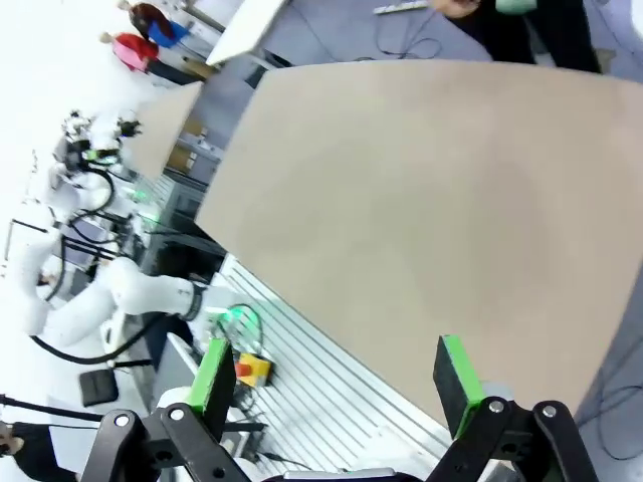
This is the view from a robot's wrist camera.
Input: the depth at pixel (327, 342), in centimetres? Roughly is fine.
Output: 84 centimetres
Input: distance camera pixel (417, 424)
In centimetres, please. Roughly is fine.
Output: 63 centimetres
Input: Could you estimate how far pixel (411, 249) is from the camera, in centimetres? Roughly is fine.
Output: 60 centimetres
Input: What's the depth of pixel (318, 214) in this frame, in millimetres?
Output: 780 millimetres
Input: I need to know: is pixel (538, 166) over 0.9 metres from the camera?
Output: no
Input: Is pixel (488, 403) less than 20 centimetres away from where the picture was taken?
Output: yes
